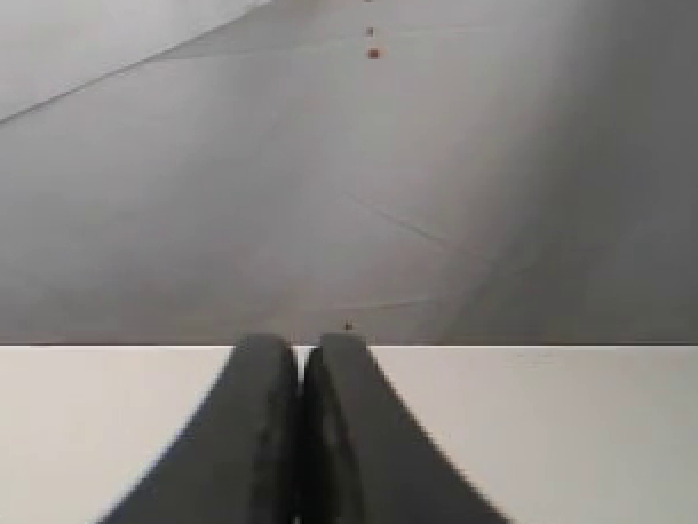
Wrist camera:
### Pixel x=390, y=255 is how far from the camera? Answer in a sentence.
It's 0.984 m away.

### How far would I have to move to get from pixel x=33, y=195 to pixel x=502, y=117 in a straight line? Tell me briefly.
Roughly 0.403 m.

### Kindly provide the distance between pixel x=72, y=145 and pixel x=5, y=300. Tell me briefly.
Around 0.154 m.

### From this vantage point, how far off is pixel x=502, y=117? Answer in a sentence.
It's about 0.954 m away.

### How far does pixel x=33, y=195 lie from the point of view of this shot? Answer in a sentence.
The depth is 0.942 m.

